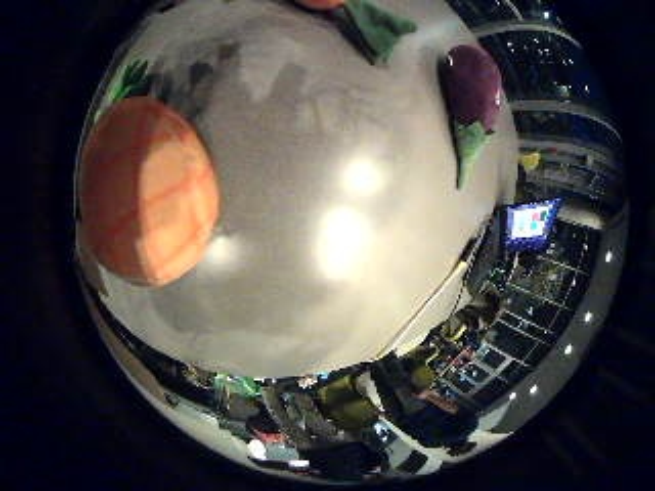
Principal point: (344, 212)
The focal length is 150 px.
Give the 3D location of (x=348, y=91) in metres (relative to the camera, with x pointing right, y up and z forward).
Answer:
(0.001, 0.095, 0.111)

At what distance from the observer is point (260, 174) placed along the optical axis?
9.6 cm

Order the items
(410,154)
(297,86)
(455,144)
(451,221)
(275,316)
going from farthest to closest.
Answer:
(451,221) → (455,144) → (410,154) → (275,316) → (297,86)

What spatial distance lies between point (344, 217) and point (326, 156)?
2.08 inches

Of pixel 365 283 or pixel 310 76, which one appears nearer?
pixel 310 76

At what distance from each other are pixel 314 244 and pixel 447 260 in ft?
0.823

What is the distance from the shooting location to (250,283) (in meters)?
0.103

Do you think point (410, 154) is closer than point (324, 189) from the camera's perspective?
No

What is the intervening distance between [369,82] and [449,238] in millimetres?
250

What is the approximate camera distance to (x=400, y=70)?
130 mm

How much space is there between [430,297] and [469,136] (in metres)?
0.281

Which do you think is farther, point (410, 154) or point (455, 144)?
point (455, 144)

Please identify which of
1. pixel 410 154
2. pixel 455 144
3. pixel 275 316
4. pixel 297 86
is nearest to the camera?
pixel 297 86

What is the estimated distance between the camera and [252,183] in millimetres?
95

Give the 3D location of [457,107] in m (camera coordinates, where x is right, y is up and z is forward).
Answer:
(0.139, 0.123, 0.147)

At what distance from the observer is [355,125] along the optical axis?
12.0cm

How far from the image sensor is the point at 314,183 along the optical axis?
0.114 meters

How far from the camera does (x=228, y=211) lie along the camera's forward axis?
0.090 metres

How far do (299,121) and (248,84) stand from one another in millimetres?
49

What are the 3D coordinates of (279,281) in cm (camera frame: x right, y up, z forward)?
(-5.8, -6.5, 11.4)

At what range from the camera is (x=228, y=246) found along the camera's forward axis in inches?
3.63

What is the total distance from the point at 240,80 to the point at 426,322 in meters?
0.488

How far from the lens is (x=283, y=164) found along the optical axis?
10.2 centimetres
